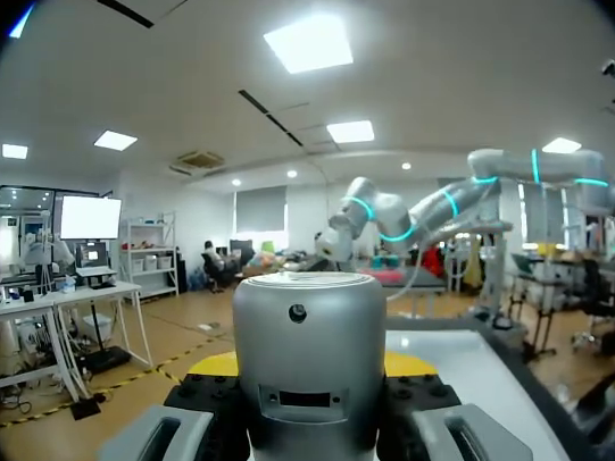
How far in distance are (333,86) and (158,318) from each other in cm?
366.4

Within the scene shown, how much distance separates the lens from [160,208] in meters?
4.474

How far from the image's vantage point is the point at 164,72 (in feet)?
5.212

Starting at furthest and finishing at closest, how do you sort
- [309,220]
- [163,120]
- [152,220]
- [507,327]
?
1. [309,220]
2. [152,220]
3. [163,120]
4. [507,327]

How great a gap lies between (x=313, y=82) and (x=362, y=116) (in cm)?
94.1

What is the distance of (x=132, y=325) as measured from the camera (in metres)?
2.390

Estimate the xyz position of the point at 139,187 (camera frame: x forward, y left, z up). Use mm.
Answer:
(4012, 3438, 942)

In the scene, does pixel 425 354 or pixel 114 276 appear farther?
pixel 114 276

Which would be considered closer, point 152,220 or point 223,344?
point 223,344

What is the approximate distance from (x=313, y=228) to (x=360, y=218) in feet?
15.158

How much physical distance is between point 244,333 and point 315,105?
2.923 meters

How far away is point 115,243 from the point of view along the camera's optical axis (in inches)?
139.50

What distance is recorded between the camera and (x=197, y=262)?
5.237 meters

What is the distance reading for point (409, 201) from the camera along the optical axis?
4853 mm

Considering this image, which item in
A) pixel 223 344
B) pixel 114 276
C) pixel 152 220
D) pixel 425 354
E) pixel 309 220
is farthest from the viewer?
pixel 309 220

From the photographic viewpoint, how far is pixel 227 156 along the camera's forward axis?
406.0 centimetres

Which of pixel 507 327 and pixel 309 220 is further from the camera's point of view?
pixel 309 220

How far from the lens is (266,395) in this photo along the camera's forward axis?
0.207ft

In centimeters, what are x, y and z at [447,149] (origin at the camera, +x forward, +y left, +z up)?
(343.9, -234.3, 143.4)

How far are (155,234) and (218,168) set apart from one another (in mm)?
1939

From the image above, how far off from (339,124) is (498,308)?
9.509 feet

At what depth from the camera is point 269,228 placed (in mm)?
5434

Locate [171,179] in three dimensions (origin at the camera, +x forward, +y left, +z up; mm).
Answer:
(4723, 3058, 1186)
